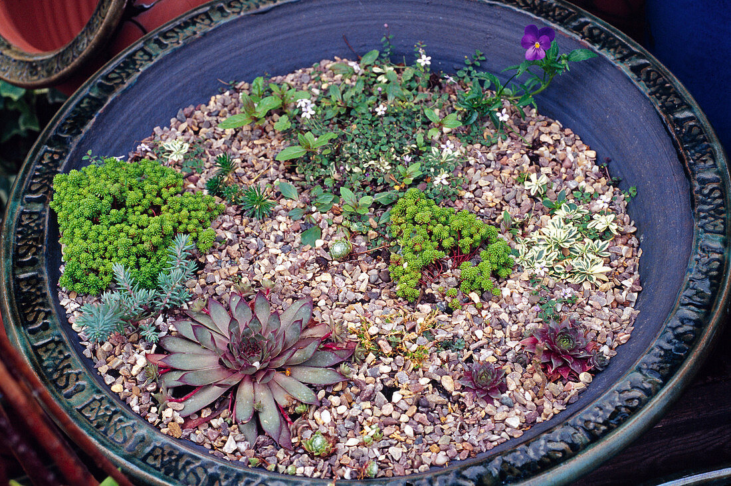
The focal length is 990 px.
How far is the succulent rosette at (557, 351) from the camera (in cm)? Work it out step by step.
Endpoints: (544, 325), (583, 372)
Real size: about 3.7 cm
Apparent size = sqrt((583 - 544)^2 + (372 - 325)^2) = 61 px
Distance = focal length * real size / apparent size = 990 * 3.7 / 61 = 60.0 cm
